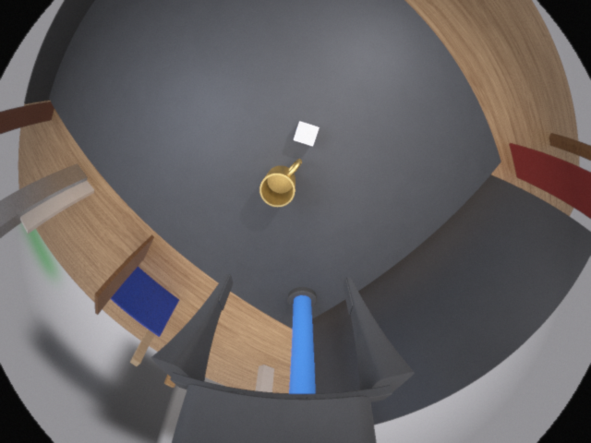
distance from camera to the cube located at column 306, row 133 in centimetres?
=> About 36.9 centimetres.
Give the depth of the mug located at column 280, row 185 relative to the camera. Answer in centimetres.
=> 45.3 centimetres.
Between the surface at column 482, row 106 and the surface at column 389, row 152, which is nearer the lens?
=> The surface at column 389, row 152 is closest.
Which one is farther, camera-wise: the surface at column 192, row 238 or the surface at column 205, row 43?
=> The surface at column 192, row 238 is further.
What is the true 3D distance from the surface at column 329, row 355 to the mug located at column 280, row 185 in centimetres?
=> About 58.9 centimetres, straight-line.
